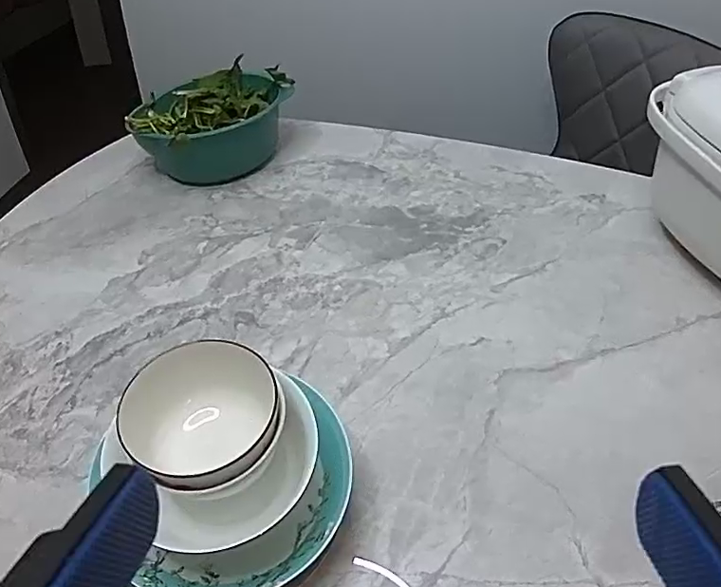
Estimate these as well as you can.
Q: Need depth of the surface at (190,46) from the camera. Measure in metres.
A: Estimated at 1.265m.
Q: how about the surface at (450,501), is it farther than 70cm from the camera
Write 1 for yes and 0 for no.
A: 0
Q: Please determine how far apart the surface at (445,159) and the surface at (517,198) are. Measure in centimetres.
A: ~12.2cm
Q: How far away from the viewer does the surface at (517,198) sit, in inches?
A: 27.1in, roughly.
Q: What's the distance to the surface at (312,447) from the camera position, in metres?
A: Roughly 0.372m from the viewpoint.
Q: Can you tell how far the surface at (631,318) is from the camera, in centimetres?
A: 53.7cm.
